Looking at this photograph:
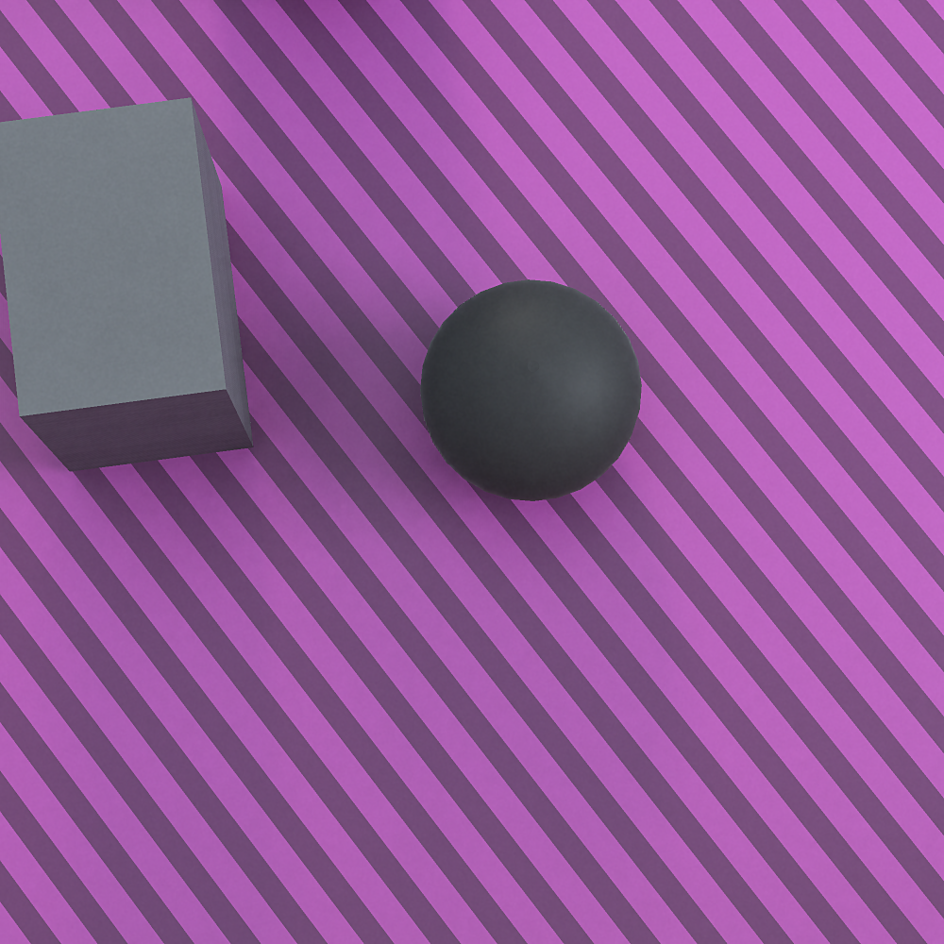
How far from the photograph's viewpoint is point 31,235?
17.71 inches

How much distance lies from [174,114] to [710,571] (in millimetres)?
140

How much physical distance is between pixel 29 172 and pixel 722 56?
0.150 metres

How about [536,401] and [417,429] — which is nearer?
[536,401]

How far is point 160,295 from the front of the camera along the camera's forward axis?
0.448m

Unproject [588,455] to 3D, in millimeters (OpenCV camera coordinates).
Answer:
(22, -3, 467)

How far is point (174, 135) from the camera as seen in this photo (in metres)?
0.453

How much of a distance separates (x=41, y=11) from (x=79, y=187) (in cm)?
8.1

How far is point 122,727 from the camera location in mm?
491

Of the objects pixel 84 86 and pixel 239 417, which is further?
pixel 84 86

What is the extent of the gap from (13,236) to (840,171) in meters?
0.171

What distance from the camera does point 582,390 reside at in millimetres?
461

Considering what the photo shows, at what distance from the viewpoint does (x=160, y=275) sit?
44.9 centimetres

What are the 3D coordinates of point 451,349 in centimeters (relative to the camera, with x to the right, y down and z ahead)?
(-0.4, -2.3, 46.8)

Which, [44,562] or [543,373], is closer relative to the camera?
[543,373]

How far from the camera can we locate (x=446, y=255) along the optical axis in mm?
507

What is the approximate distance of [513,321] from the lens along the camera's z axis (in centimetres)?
46.3
